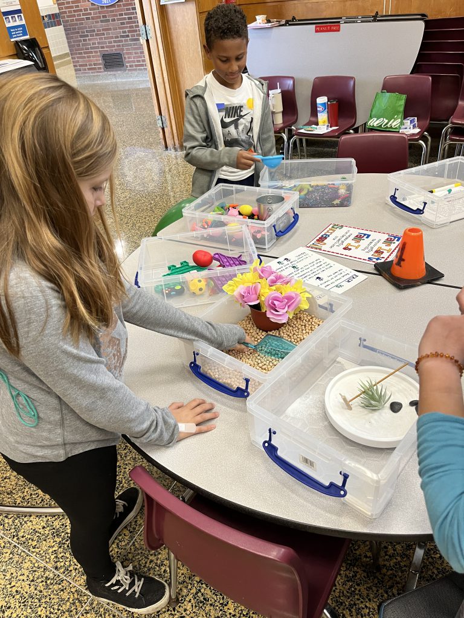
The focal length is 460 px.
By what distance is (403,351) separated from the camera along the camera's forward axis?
1.08 m

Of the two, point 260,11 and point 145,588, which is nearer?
point 145,588

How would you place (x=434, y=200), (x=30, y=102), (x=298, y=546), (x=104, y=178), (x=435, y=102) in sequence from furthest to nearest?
1. (x=435, y=102)
2. (x=434, y=200)
3. (x=298, y=546)
4. (x=104, y=178)
5. (x=30, y=102)

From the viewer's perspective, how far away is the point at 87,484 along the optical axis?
1.08m

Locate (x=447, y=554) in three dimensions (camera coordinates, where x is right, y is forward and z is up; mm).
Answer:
(288, 607, -328)

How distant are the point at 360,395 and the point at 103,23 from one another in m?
9.59

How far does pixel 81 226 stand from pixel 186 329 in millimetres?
410

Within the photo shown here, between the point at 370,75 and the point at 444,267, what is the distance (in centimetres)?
334

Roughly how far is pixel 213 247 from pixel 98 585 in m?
1.19

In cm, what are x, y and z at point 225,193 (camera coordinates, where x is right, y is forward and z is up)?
(-3, 202, 51)

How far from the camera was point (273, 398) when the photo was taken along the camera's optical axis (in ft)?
3.36

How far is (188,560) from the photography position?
0.97 meters

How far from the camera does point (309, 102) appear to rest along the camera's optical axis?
4.53 m

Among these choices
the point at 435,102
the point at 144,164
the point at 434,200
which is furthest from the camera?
the point at 144,164

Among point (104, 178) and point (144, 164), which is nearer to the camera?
point (104, 178)

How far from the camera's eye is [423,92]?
142 inches

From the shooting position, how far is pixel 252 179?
2.41 metres

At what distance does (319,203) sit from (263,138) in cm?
60

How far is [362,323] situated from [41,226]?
891mm

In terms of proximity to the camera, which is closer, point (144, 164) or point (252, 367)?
point (252, 367)

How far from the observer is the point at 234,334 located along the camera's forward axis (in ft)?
3.88

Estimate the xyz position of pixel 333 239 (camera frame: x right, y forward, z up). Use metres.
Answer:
(0.39, 1.76, 0.27)

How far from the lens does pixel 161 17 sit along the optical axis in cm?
450
